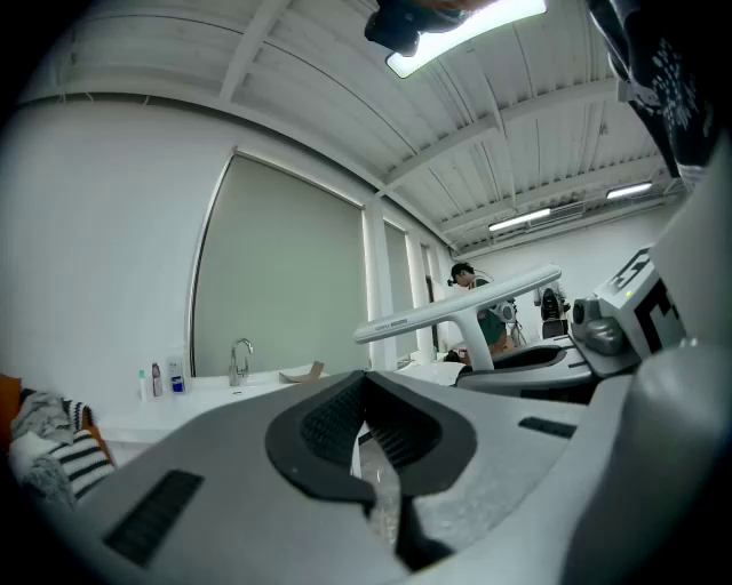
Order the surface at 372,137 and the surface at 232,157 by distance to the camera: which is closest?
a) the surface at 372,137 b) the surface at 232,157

b)

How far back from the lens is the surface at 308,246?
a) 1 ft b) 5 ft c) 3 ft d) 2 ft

b)

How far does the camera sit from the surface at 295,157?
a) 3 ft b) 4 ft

b)

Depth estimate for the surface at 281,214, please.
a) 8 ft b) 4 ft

b)

